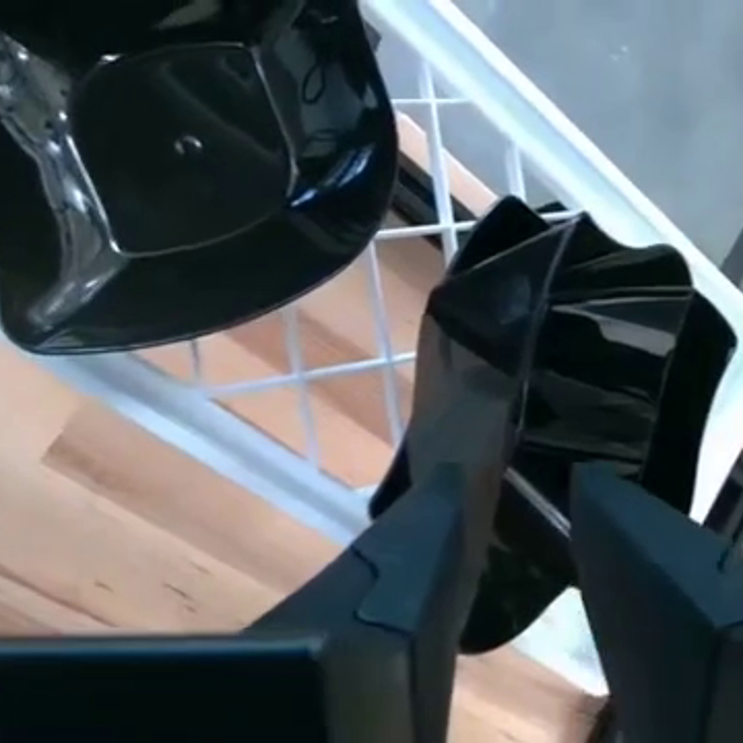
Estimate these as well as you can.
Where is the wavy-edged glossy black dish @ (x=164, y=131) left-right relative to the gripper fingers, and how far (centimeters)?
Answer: left by 8
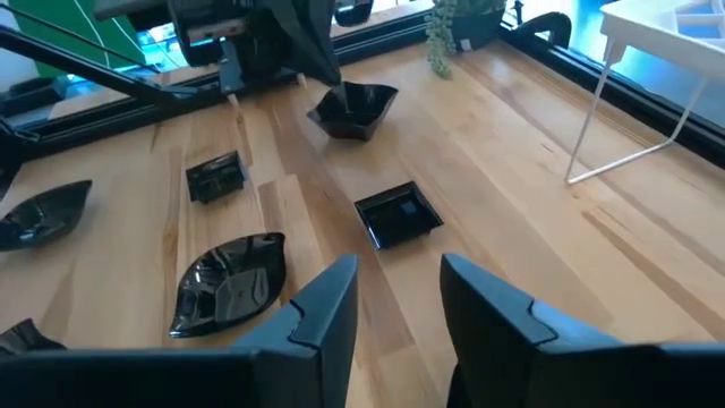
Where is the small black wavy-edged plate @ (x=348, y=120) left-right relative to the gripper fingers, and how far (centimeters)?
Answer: left by 4
